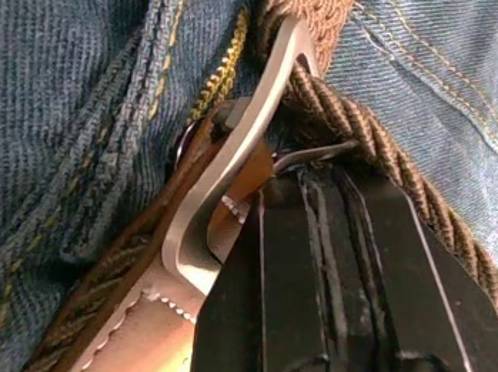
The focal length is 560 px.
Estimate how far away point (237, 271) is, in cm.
6.9
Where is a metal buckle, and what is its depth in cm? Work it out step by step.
Location: (189, 258)
Endpoints: (181, 275), (302, 21)
Span in pixels = sqrt((302 - 181)^2 + (275 - 21)^2) = 281 px
Actual span ≈ 4.4 cm
Distance = focal length * actual span / span in pixels = 560 * 4.4 / 281 = 8.8 cm
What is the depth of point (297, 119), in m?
0.094
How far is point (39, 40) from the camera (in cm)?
7.7
